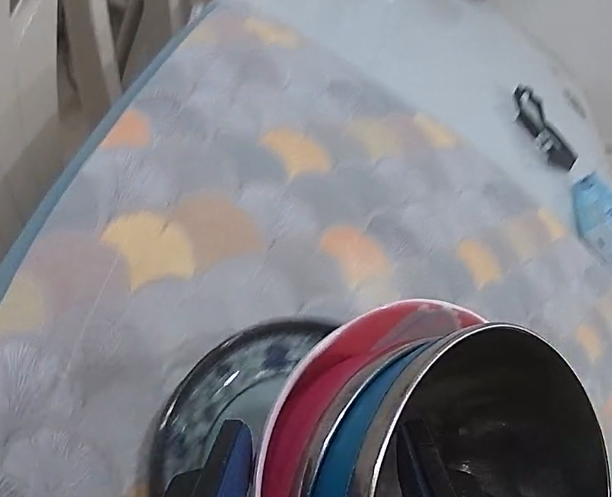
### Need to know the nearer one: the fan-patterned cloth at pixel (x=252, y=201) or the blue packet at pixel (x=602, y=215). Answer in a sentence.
In this photo, of the fan-patterned cloth at pixel (x=252, y=201) and the blue packet at pixel (x=602, y=215), the one closer to the camera is the fan-patterned cloth.

